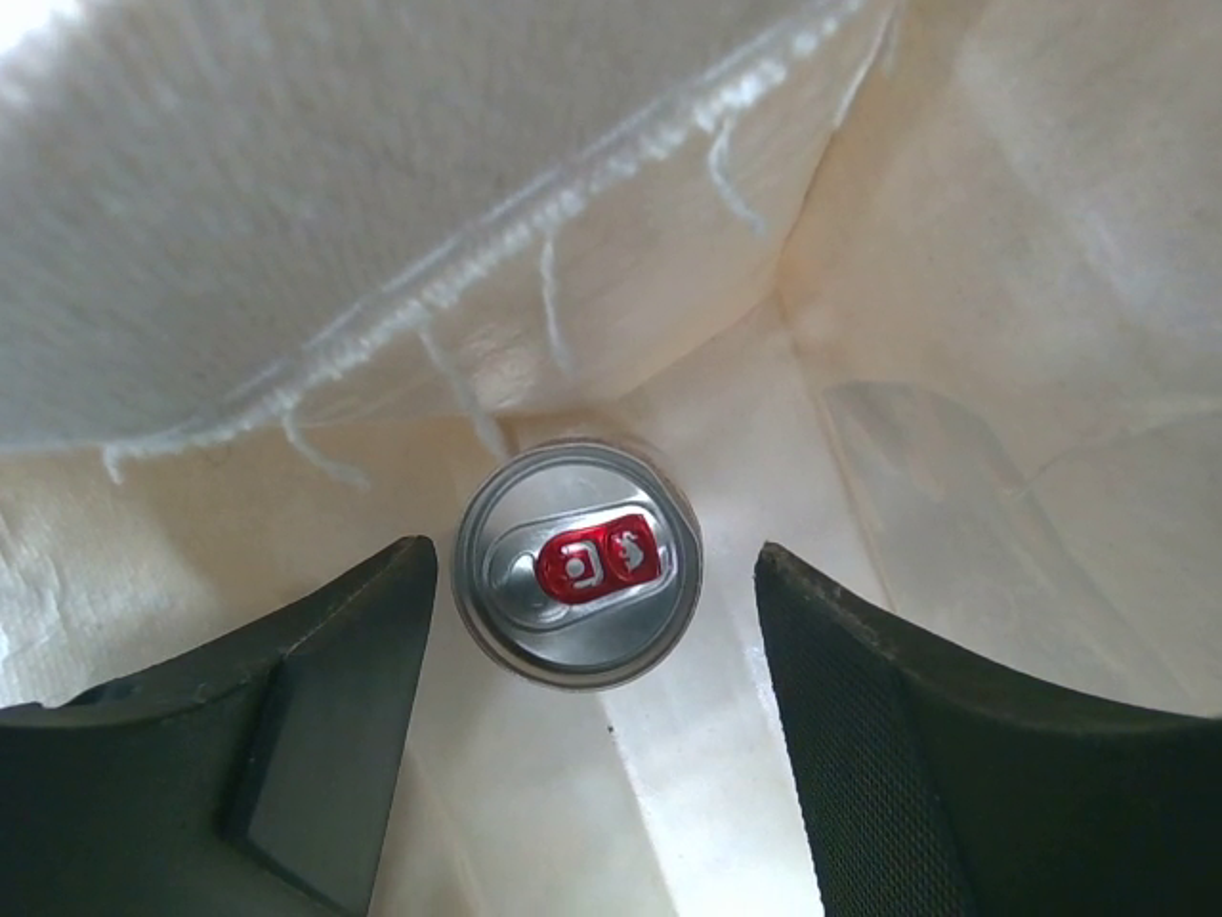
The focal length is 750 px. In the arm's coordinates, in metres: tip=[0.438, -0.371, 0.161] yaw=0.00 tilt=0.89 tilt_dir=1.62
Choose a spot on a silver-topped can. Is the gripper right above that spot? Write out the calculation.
Silver-topped can: at (579, 558)
Going straight down, the gripper lands at: (589, 555)
Error right in the picture: about -0.002 m
Error up in the picture: about 0.000 m
Picture right, in the arm's axes = (cos(yaw), sin(yaw)) = (cos(0.00), sin(0.00)) = (1.000, 0.000)
Picture up, in the arm's axes = (-sin(yaw), cos(yaw)) = (0.000, 1.000)
Move = error right * picture right + error up * picture up = -0.002 * (1.000, 0.000) + 0.000 * (0.000, 1.000) = (-0.002, 0.000) m
New position = tip + move = (0.438, -0.371) + (-0.002, 0.000) = (0.436, -0.371) m
Distance to move = sqrt((-0.002)^2 + 0.000^2) = 0.002 m
Lined up (within 0.02 m)? 0.002 < 0.02, so yes
